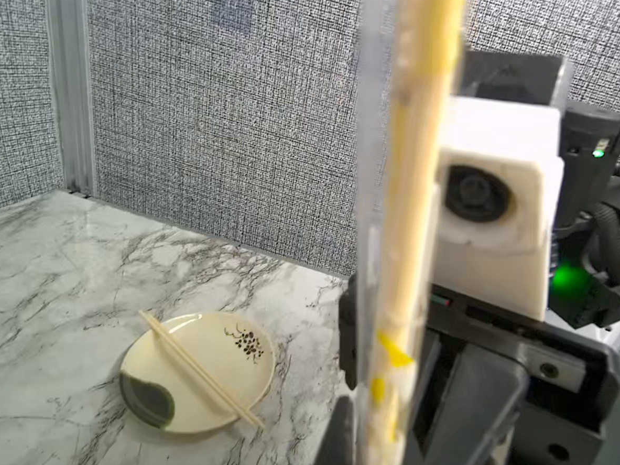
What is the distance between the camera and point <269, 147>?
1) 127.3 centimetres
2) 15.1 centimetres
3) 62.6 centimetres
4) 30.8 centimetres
3
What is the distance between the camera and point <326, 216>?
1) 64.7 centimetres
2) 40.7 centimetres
1
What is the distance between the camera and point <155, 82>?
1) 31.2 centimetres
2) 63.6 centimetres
2
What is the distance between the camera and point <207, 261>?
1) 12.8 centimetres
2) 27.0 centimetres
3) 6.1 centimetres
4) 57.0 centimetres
4
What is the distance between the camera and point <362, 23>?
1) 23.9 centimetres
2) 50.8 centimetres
2
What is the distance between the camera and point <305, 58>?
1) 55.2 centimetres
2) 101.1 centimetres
1
